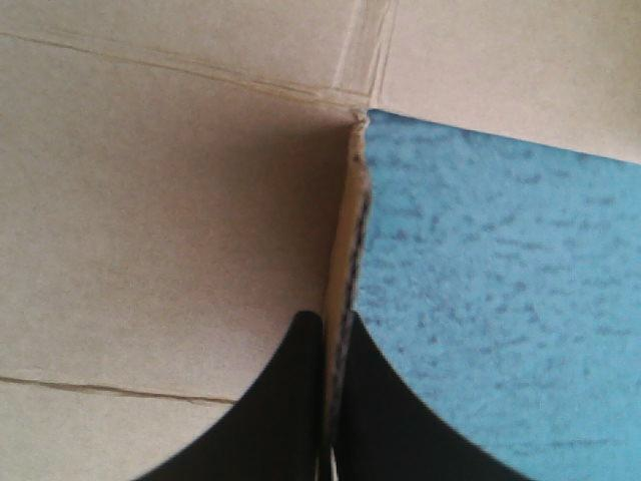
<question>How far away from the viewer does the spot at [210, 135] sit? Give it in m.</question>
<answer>about 0.149 m</answer>
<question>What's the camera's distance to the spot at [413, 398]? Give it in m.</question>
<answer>about 0.082 m</answer>
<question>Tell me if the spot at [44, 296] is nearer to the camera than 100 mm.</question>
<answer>no</answer>
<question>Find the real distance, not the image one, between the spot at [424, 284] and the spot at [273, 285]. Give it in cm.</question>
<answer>about 5.2 cm</answer>
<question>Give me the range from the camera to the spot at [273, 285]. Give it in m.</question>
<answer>about 0.163 m</answer>
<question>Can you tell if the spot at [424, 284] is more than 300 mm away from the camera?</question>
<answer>no</answer>
